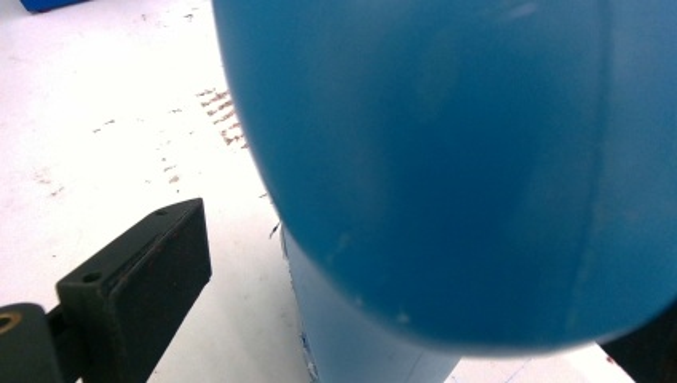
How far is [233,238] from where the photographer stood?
191mm

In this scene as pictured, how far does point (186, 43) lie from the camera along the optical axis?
0.30m

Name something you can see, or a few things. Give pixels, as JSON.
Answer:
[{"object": "blue bottle", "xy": [446, 160]}]

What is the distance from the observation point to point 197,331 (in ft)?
0.53

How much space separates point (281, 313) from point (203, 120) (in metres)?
0.15

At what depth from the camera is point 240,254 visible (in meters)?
0.18

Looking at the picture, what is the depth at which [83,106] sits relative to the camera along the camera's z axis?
0.821ft

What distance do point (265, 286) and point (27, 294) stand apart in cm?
11.7

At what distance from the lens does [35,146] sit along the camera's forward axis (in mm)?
227

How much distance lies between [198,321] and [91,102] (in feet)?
0.63

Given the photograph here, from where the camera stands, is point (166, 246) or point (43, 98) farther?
point (43, 98)

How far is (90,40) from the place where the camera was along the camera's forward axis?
29.8 centimetres

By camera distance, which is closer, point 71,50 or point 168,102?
point 168,102

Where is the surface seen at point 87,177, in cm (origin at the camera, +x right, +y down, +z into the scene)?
(-15.5, -0.8, 21.2)

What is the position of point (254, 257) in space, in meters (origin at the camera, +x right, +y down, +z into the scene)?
(-0.044, 0.036, 0.184)

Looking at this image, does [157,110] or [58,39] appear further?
[58,39]

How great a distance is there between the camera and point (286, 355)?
0.516 ft
